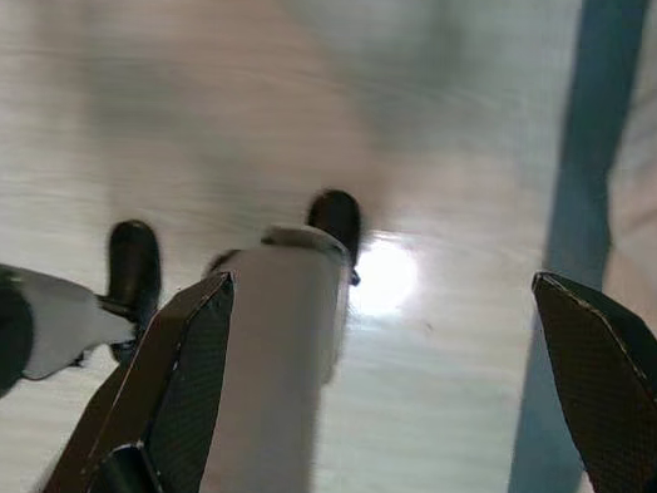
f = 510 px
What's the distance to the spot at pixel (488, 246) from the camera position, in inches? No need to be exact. 24 in.
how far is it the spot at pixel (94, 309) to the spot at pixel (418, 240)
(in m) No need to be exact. 0.36 m.
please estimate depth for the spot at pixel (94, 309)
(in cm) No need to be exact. 50 cm.
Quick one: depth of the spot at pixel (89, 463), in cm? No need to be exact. 7 cm.
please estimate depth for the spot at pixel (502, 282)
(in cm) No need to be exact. 61 cm.
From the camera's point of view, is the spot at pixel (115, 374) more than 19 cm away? No.
